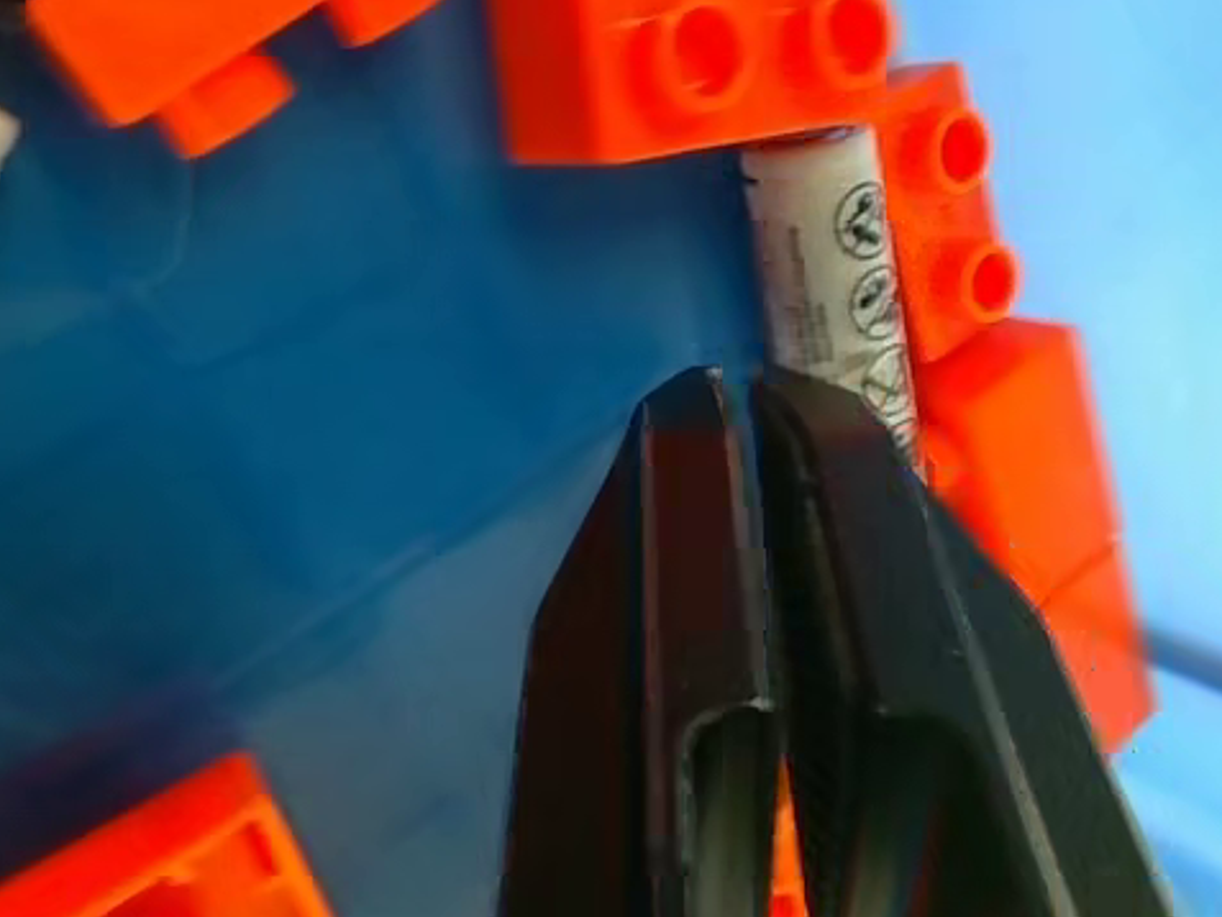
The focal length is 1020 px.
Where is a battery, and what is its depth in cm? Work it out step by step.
Position in the image: (831, 283)
Opposite edges: (766, 314), (895, 294)
Size in pixels = √((895 − 766)² + (314 − 294)²) = 131 px
Actual size ≈ 1.4 cm
Depth = focal length × actual size ÷ size in pixels = 1020 × 1.4 ÷ 131 = 10.9 cm
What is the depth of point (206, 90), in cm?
7.5
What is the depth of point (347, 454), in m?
0.094
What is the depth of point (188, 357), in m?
0.085
